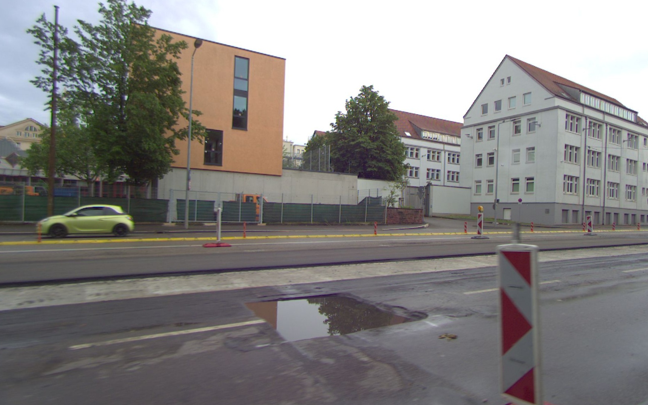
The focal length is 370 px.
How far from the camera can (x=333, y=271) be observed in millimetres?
8720

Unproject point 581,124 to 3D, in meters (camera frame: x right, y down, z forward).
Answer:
(33.97, -9.86, 47.96)

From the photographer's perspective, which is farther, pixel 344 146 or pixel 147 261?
pixel 344 146

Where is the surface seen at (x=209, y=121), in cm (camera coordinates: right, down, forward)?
(-930, -635, 3085)

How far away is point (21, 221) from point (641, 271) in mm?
27212

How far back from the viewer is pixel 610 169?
52.4 m

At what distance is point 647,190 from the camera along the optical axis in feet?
194

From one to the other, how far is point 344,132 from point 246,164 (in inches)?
764

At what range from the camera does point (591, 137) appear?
162 feet

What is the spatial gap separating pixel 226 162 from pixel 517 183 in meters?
38.0

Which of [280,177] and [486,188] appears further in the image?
[486,188]

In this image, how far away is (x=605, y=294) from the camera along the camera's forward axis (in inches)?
259

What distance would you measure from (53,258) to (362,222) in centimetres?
2432

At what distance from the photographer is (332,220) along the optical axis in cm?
3006

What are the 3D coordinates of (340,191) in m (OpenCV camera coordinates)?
(1.68, -1.08, 36.46)

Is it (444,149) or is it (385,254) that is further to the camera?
(444,149)

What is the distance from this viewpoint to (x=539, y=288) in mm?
7098

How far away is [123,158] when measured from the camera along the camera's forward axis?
21.7 m

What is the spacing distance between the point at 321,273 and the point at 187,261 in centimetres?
335

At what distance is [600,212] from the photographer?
51194 mm

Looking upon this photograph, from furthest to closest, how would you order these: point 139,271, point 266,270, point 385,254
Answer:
1. point 385,254
2. point 266,270
3. point 139,271

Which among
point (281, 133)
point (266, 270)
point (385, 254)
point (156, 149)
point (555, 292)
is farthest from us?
point (281, 133)

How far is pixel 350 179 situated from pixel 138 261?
2924 cm
